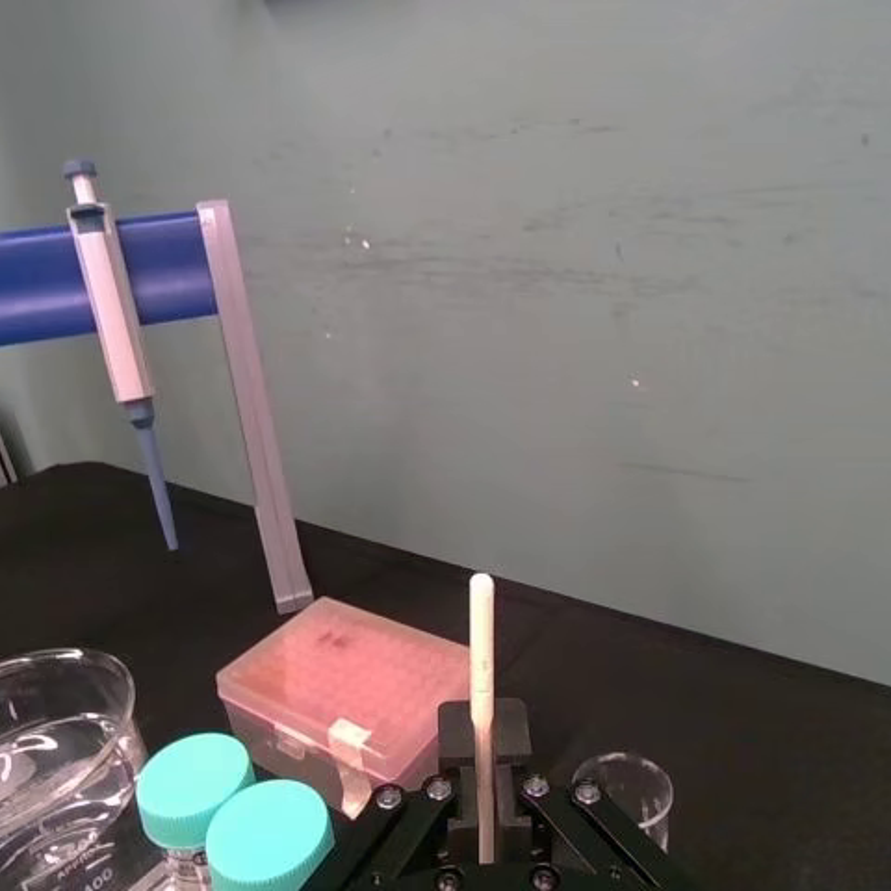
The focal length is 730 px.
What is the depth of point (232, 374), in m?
0.49
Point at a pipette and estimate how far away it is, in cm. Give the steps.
Position in the image: (93, 227)
Endpoints: (76, 159), (173, 550)
Size in the image = √((173 - 76)² + (550 - 159)²) = 403 px
Physical size ≈ 24.7 cm
Depth = focal length × physical size / size in the image = 730 × 24.7 / 403 = 44.7 cm
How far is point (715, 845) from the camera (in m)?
0.32
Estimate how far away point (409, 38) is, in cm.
71.2
